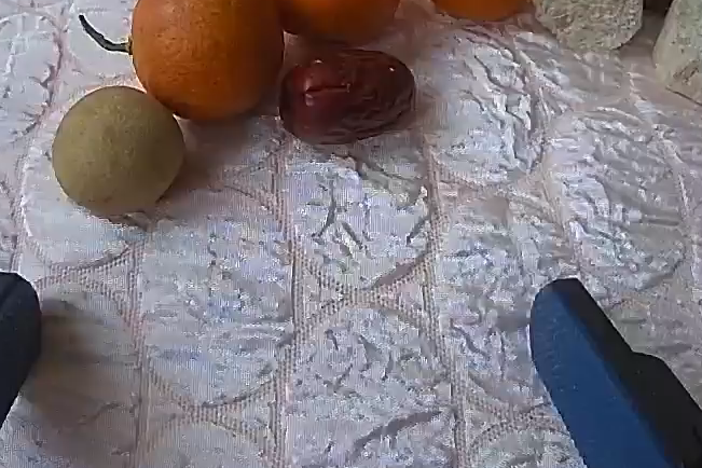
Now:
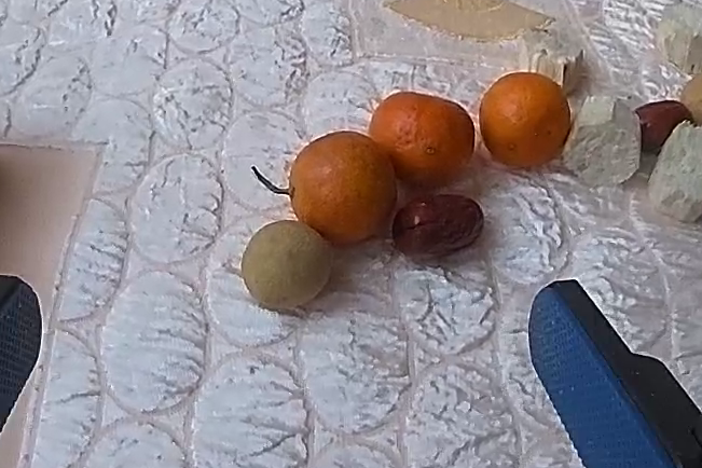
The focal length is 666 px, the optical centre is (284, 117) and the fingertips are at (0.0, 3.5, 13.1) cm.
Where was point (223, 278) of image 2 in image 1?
[43, 171]
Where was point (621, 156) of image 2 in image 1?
[617, 9]
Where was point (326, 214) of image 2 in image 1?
[170, 74]
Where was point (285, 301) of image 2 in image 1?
[111, 202]
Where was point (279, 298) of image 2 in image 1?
[101, 197]
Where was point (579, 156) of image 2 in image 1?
[558, 7]
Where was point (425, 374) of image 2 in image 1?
[319, 319]
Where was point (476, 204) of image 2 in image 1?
[404, 66]
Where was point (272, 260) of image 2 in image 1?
[83, 141]
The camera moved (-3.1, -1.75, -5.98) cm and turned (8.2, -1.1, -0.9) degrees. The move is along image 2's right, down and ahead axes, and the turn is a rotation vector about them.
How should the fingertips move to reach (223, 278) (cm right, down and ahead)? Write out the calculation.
Same point in image 1: (43, 171)
Lens distortion: small
Without the rotation = (43, 171) rotated by (-8.2, 1.1, 0.9) degrees = (51, 264)
Disparity in x = 51 − 223 = -172 px
Pixels from centre = 51 − 284 = -233 px
Depth = (focal length × move right − pixels from centre × move ahead) / disparity = (666 × (-3.1) − (-233) × (-5.98)) / (-172) = (-2064.6 − 1393.34) / (-172) = -3457.94 / (-172) = 20.1 cm
Right of the camera ≈ -1.9 cm
Down from the camera ≈ 5.0 cm
Offset = (right, down, depth) − fingertips = (-1.9, 5.0, 20.1) − (0.0, 3.5, 13.1) = (-1.9, 1.5, 7.0) cm
Between the fingers? no
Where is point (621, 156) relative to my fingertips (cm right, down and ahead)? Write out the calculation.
Same point in image 1: (617, 9)
Lens distortion: too large to triangulate
Depth by eye ≈ 20.7 cm
Right of the camera ≈ 11.5 cm
Down from the camera ≈ 1.3 cm
Offset = (right, down, depth) − fingertips = (11.5, 1.3, 20.7) − (0.0, 3.5, 13.1) = (11.5, -2.2, 7.6) cm
Between the fingers? no
